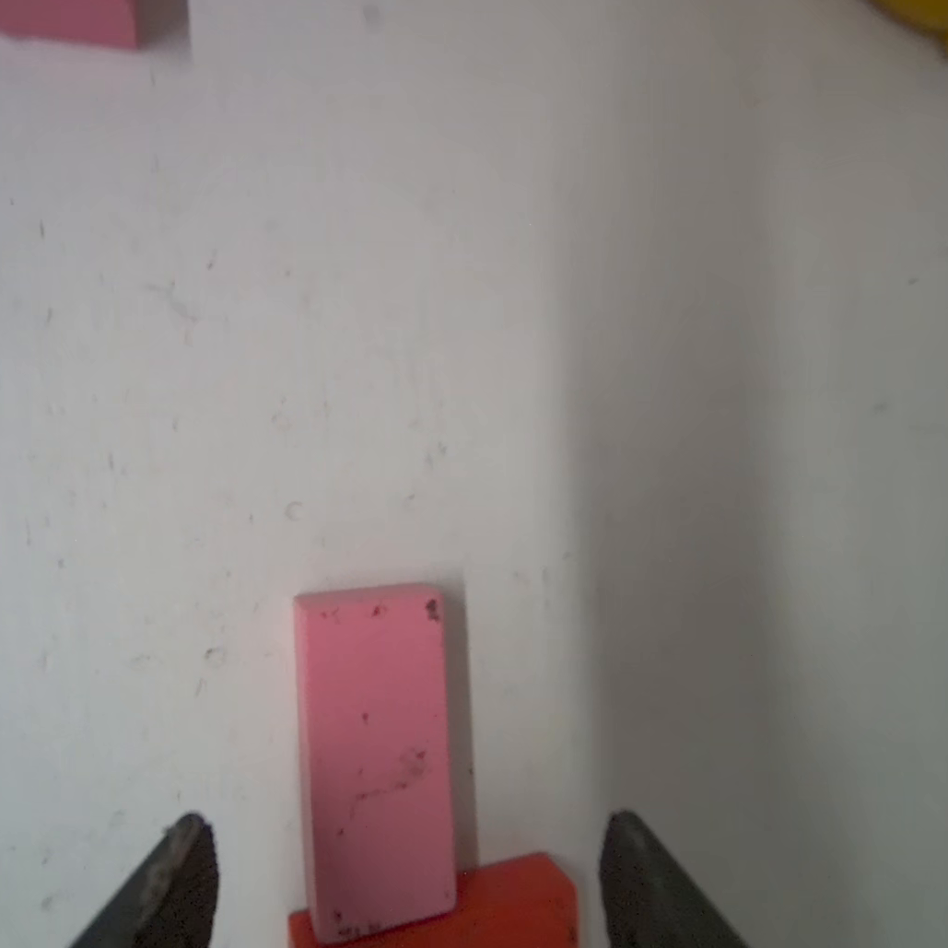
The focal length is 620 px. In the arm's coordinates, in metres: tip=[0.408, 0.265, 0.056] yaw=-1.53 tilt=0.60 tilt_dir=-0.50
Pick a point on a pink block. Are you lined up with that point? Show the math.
Pink block: pixel (380, 861)
Going straight down, the gripper lands at: (368, 779)
Offset right in the picture ≈ 0.002 m
Offset up in the picture ≈ -0.016 m
Picture right, in the arm's axes = (cos(yaw), sin(yaw)) = (cos(-1.53), sin(-1.53)) = (0.041, -0.999)
Picture up, in the arm's axes = (-sin(yaw), cos(yaw)) = (0.999, 0.041)
Move = offset right * picture right + offset up * picture up = 0.002 * (0.041, -0.999) + (-0.016) * (0.999, 0.041) = (-0.016, -0.003) m
Target = tip + move = (0.408, 0.265) + (-0.016, -0.003) = (0.392, 0.262) m
Distance to move = sqrt((-0.016)^2 + (-0.003)^2) = 0.016 m
Lined up (within 0.02 m)? 0.016 < 0.02, so yes
